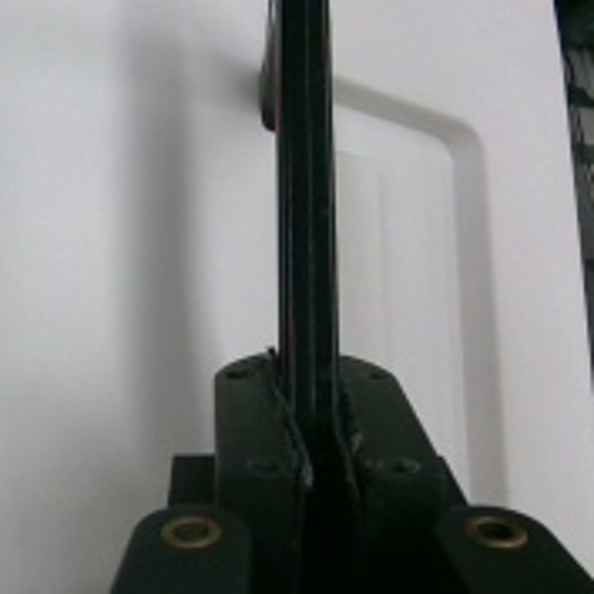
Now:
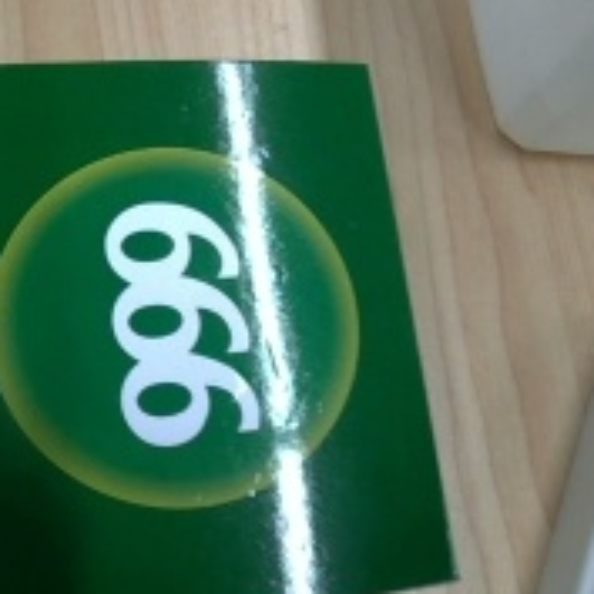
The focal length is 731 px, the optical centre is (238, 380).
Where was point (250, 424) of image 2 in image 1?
out of view
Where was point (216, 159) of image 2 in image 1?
out of view
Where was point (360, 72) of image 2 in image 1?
out of view
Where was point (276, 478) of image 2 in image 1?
out of view
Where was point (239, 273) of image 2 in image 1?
out of view
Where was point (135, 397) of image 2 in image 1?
out of view
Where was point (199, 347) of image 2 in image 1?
out of view
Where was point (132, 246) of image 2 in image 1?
out of view
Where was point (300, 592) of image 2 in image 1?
out of view
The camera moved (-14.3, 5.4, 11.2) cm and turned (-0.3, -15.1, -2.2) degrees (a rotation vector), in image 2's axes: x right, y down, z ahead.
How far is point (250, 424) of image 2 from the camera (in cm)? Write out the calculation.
Same point in image 1: out of view, so can't triangulate
Estimated depth ≈ 10.5 cm
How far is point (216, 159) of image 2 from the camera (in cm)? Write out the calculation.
Same point in image 1: out of view, so can't triangulate
Estimated depth ≈ 11.3 cm
